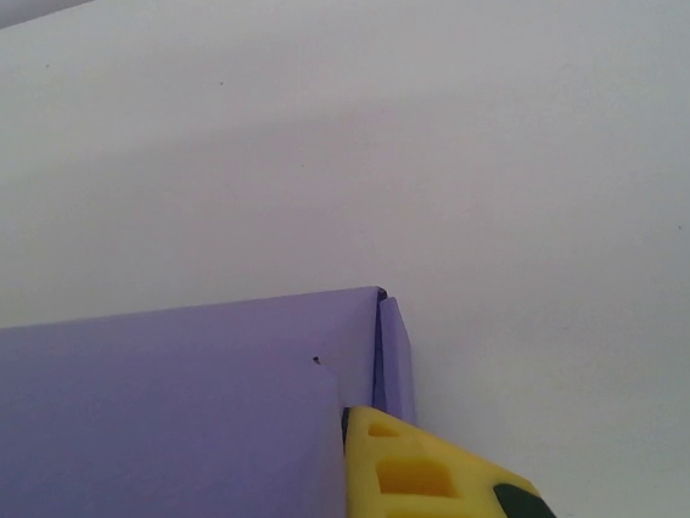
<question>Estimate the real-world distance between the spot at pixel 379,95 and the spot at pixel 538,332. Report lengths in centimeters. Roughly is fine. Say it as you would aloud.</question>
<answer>Fourteen centimetres.</answer>
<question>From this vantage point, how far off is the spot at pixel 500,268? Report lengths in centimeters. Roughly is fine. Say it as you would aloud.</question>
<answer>Twenty centimetres.</answer>
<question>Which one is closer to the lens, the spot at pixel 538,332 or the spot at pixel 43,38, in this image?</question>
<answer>The spot at pixel 538,332.</answer>
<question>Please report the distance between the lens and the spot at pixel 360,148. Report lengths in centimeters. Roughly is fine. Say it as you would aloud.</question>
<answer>Twenty-four centimetres.</answer>
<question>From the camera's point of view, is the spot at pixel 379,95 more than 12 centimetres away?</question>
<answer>Yep.</answer>
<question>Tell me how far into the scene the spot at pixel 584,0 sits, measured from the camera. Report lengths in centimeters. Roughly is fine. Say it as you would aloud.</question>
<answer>Twenty-four centimetres.</answer>
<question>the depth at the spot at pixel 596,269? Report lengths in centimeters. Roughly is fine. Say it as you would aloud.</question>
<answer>Nineteen centimetres.</answer>
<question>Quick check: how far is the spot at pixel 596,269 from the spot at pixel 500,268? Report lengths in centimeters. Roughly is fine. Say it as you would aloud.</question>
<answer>Four centimetres.</answer>
